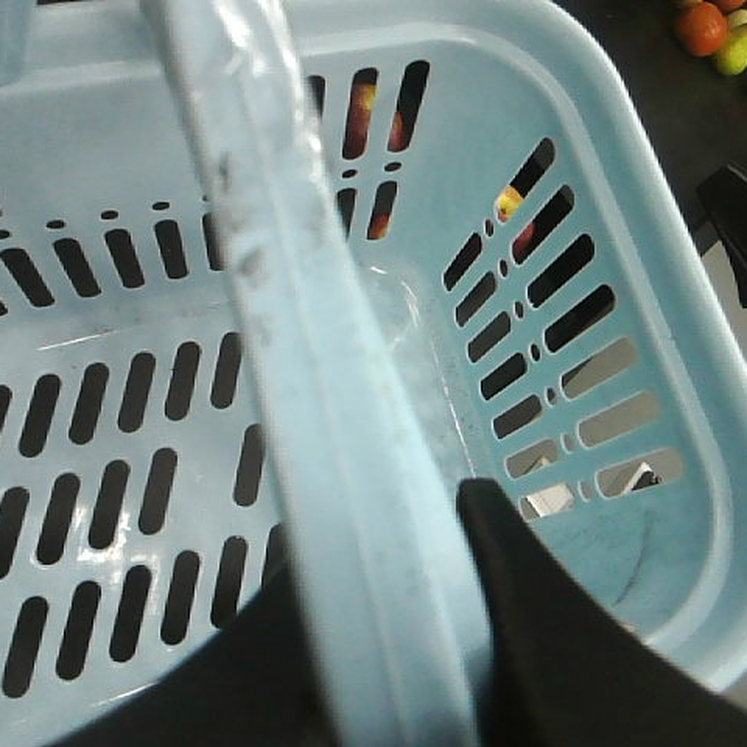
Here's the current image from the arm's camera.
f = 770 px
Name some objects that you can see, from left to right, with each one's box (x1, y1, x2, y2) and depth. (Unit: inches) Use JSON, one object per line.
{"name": "red apple", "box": [344, 84, 406, 159], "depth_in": 10.0}
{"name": "red apple", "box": [367, 213, 391, 240], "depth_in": 12.9}
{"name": "red apple", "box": [496, 185, 534, 263], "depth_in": 11.8}

